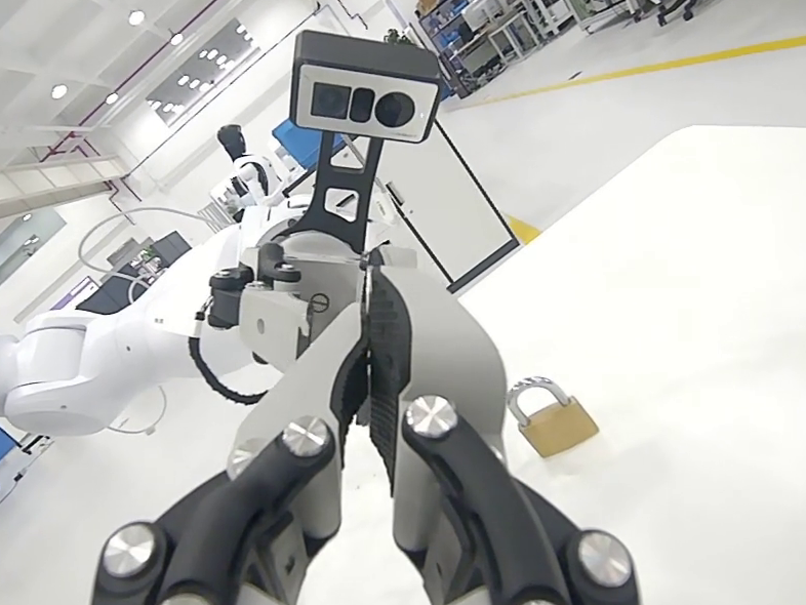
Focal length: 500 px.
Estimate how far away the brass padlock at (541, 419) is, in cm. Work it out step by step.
Physical span ≈ 4.2 cm
Edge pixels: (523, 434), (573, 396)
Span in the image = √((573 − 523)² + (434 − 396)²) = 63 px
Distance from the camera = focal length × physical span ÷ span in the image = 500 × 4.2 ÷ 63 = 33.3 cm
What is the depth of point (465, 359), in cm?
9.7
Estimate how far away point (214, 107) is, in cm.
530.1
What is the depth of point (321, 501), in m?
0.087
